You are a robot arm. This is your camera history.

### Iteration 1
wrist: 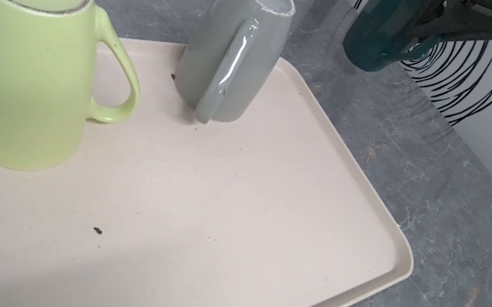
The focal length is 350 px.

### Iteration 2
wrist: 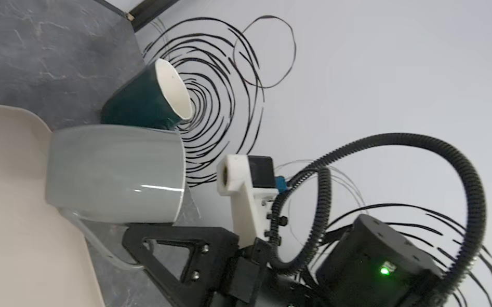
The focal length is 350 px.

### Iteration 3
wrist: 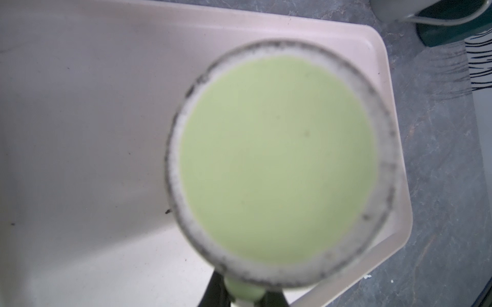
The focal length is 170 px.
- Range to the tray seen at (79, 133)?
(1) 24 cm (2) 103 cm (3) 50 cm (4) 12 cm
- (4)
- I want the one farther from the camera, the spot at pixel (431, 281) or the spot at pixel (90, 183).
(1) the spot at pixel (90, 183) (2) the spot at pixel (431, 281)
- (2)
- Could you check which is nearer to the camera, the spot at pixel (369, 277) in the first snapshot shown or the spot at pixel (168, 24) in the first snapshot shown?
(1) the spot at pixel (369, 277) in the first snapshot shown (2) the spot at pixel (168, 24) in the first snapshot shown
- (1)
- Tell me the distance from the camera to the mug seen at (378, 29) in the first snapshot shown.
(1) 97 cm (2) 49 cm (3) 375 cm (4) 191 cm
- (2)
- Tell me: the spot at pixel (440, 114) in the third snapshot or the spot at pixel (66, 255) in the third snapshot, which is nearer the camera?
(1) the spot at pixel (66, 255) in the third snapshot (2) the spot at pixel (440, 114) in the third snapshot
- (1)
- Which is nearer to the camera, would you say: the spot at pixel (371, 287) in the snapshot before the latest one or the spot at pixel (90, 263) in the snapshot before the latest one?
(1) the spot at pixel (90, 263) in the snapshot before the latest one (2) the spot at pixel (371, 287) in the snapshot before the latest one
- (2)
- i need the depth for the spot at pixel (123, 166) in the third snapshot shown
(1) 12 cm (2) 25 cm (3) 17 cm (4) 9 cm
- (1)
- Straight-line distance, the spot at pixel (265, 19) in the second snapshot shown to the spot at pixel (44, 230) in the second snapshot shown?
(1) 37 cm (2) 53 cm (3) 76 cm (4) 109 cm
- (2)
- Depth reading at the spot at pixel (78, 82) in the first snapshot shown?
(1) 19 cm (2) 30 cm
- (1)
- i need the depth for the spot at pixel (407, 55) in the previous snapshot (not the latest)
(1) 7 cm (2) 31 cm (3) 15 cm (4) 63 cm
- (4)
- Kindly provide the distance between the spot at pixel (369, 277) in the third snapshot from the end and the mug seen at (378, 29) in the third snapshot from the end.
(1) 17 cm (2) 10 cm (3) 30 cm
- (3)
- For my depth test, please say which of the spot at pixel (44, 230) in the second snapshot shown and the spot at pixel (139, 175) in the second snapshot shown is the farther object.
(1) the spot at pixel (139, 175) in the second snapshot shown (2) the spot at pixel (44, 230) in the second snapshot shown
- (2)
